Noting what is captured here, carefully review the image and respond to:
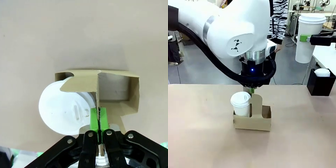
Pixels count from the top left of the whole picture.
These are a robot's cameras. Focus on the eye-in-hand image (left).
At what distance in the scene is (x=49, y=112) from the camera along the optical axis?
0.19 m

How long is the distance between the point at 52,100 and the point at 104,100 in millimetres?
201

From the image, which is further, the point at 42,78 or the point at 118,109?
the point at 42,78

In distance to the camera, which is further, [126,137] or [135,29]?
[135,29]

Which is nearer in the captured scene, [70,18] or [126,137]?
[126,137]

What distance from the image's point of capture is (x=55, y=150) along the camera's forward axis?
9.0 cm

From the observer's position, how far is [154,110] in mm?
347

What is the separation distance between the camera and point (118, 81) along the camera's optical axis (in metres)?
0.34

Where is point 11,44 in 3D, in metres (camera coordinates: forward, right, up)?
(0.352, -0.234, 0.126)

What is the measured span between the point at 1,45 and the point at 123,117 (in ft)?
1.51

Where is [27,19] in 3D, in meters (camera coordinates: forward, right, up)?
(0.334, -0.179, 0.202)

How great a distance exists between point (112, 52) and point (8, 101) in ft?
1.23

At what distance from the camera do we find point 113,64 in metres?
0.34

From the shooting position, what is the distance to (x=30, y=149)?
16.25 inches

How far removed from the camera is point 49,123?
0.619 ft

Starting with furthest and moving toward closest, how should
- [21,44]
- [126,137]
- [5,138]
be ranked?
1. [5,138]
2. [21,44]
3. [126,137]

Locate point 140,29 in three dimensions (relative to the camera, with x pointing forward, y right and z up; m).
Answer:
(0.312, 0.159, 0.156)

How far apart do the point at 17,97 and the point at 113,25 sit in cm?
37.0

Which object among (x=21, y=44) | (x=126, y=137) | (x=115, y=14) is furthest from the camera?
(x=21, y=44)

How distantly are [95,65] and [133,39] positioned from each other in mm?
130

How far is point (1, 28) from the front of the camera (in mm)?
345

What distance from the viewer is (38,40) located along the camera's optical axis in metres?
0.34

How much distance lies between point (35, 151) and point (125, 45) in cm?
47.4
